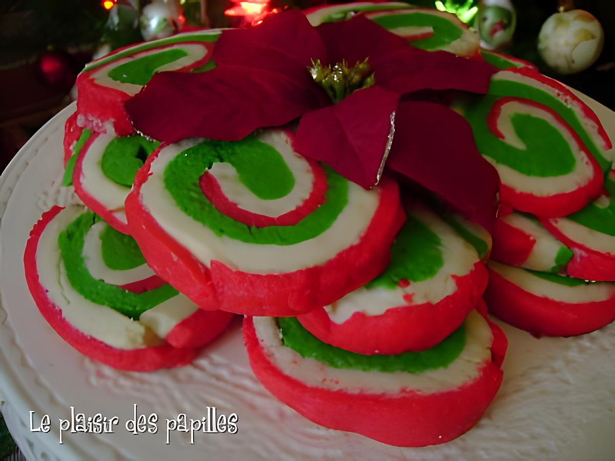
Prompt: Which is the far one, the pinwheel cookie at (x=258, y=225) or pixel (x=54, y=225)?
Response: That would be pixel (x=54, y=225).

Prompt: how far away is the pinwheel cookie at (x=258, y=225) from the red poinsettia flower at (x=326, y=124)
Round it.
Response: 3 centimeters or so.

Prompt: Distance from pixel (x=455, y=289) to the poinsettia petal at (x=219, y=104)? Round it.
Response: They're about 7 centimeters apart.

